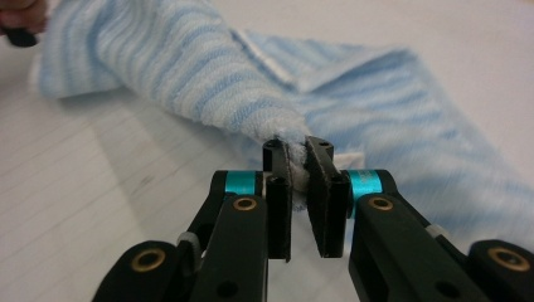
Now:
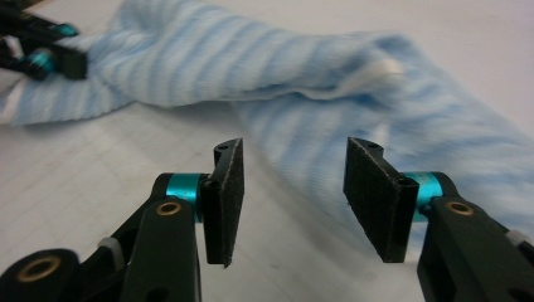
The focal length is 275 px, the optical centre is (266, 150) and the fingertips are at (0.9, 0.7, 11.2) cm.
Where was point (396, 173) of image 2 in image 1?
[333, 170]
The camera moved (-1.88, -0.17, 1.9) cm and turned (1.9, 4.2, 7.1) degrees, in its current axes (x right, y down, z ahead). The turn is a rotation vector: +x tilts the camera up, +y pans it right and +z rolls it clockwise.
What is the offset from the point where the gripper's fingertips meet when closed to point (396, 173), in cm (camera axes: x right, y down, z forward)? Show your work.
Match in image 1: (333, 170)
Lens distortion: small
Without the rotation = (333, 170) rotated by (-1.9, -4.2, -7.1) degrees = (315, 172)
Parallax in x = 315 - 396 = -81 px
Pixels from centre = 315 - 266 = 49 px
Depth = (focal length * move right - pixels from centre * move ahead) / parallax = (275 * (-1.88) - 49 * 1.9) / (-81) = (-517 - 93.1) / (-81) = -610.1 / (-81) = 7.5 cm
Right of the camera = (x - centre x) * depth / focal length = (396 - 266) * 7.5 / 275 = 3.5 cm
Down from the camera = (y - centre y) * depth / focal length = (173 - 150) * 7.5 / 275 = 0.6 cm
From the fingertips = (right, down, depth) - fingertips = (3.5, 0.6, 7.5) - (0.9, 0.7, 11.2) = (2.6, -0.1, -3.7) cm
Between the fingers? maybe
